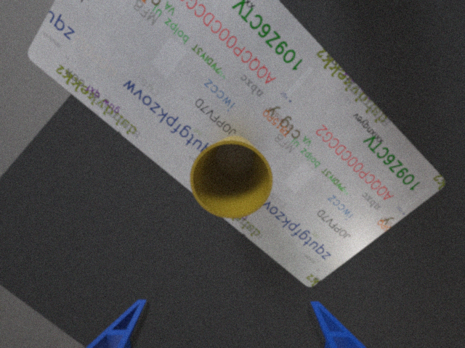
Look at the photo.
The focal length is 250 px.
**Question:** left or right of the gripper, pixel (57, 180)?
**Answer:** Left

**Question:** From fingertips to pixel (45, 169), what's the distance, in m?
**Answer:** Approx. 0.354 metres

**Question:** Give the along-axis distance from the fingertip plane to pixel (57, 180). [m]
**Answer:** Approx. 0.246 metres

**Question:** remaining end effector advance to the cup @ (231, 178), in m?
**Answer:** Approx. 0.218 metres

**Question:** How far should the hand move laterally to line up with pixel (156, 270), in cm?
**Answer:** Left by 11.5 centimetres

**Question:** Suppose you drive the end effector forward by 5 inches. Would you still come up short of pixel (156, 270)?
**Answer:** Yep

